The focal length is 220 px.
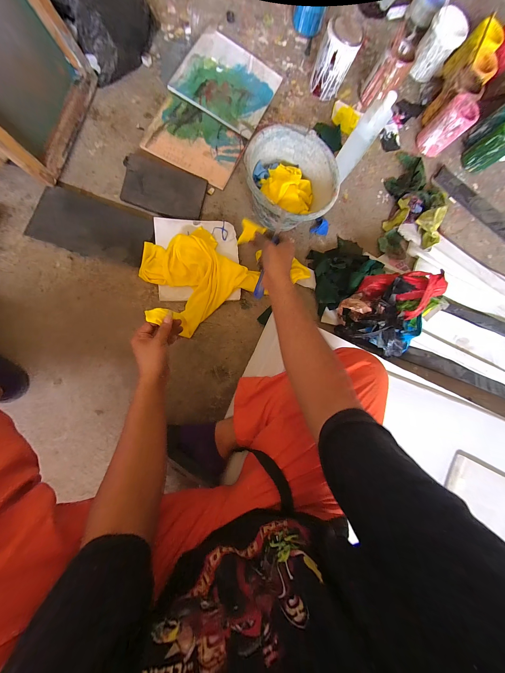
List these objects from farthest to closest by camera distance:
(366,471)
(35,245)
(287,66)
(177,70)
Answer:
(287,66)
(177,70)
(35,245)
(366,471)

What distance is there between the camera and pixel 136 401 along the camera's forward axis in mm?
389

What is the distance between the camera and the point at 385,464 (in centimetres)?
28.3

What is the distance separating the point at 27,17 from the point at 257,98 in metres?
0.541

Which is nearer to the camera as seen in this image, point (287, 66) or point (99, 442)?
point (99, 442)

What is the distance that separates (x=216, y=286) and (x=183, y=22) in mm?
785

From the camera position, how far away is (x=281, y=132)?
0.574 meters

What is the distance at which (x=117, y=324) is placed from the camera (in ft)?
2.012

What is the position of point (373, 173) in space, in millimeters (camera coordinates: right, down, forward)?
(413, -557, 766)

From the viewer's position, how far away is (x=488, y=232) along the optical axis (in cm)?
79.0

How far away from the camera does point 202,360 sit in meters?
0.649

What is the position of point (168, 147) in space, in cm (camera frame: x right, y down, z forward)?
(-24.1, -53.9, 64.1)

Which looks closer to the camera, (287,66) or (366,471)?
(366,471)

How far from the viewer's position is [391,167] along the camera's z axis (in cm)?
77.0

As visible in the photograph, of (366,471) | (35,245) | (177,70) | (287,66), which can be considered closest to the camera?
(366,471)

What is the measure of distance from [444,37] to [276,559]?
1.382 m

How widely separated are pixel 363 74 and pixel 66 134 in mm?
952

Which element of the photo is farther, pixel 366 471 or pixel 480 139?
pixel 480 139

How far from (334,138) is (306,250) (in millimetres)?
357

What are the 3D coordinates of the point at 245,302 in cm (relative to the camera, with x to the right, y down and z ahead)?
(-2.3, -10.3, 68.2)

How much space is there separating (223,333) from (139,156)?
54.0 cm

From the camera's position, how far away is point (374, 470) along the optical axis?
11.37 inches

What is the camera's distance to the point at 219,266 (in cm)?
64.0
